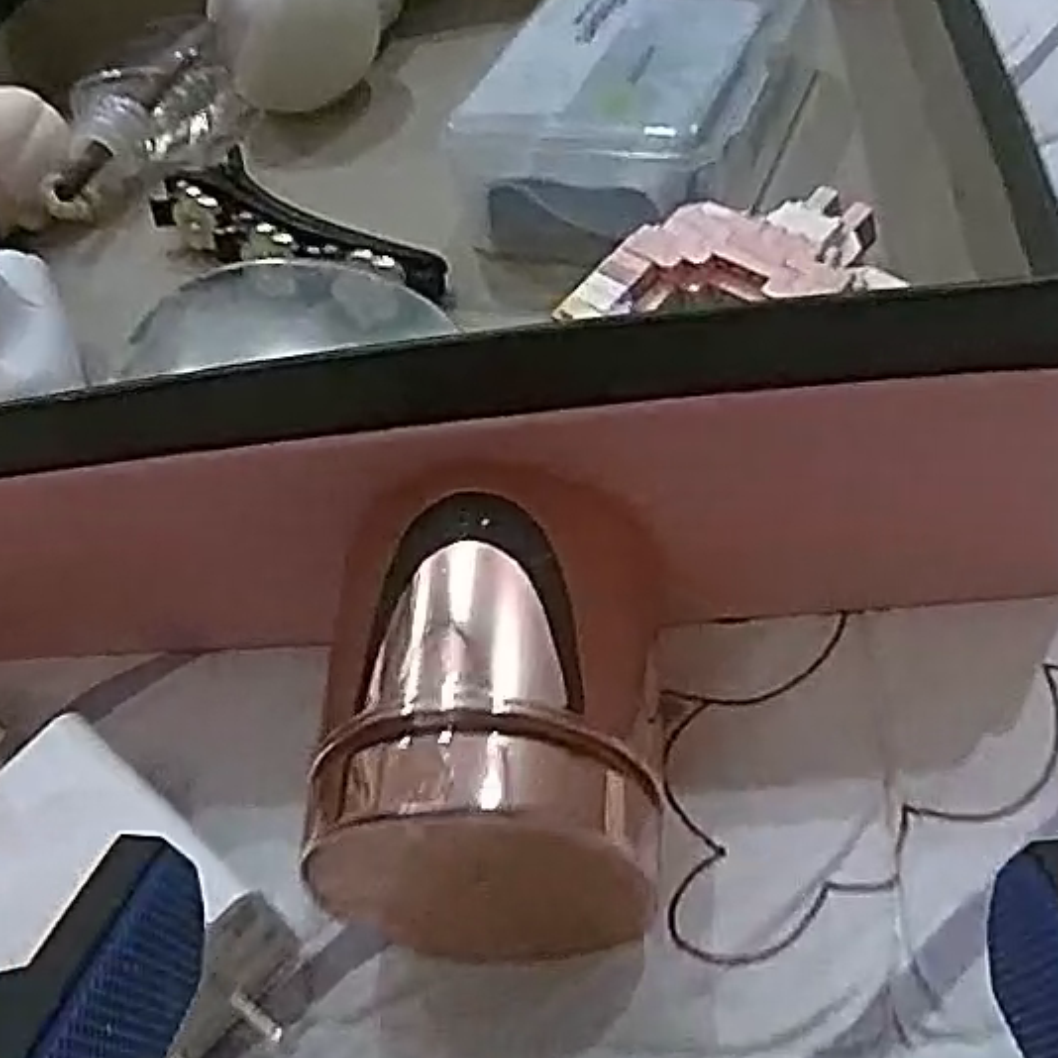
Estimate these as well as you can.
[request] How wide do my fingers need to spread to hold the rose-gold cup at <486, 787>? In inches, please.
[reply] 1.6 in
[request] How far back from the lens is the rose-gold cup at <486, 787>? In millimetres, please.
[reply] 136 mm
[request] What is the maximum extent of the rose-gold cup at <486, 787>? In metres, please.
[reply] 0.064 m
